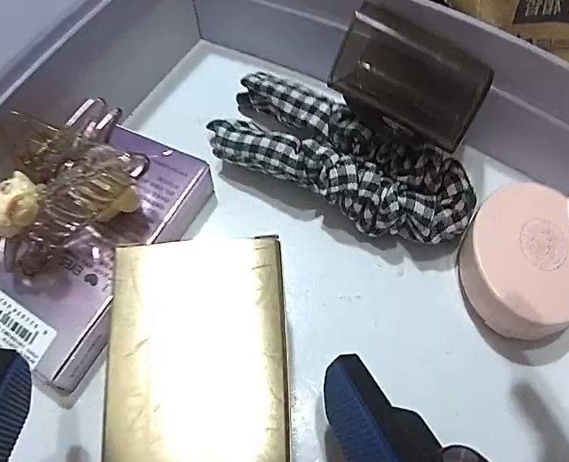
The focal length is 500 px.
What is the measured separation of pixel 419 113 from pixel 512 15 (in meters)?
0.09

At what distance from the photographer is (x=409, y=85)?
0.445 feet

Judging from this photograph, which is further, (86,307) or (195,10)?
(195,10)

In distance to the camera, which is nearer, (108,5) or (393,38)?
(393,38)

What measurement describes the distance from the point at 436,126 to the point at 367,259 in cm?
5.2

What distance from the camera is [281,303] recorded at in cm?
12.3

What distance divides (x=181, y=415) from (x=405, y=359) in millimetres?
77

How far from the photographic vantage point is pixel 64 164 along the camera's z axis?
136 millimetres

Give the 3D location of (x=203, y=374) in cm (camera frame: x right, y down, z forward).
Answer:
(-1.8, 3.4, 11.3)

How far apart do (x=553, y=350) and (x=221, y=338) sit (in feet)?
0.38

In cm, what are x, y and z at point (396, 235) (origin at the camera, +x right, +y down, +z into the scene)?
(4.0, 0.2, 17.4)

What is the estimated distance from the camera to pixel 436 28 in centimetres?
15.7

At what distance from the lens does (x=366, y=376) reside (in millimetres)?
108

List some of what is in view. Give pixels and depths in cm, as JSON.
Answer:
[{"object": "checked scrunchie", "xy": [347, 163], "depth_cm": 15.7}, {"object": "lilac box", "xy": [530, 63], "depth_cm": 14.9}, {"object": "gold case", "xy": [196, 433], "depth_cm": 10.7}]

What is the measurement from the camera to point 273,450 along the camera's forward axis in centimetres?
10.6

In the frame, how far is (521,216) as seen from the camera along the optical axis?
0.15 m

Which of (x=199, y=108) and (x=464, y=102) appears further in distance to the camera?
(x=199, y=108)

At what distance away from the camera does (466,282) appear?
0.16 meters
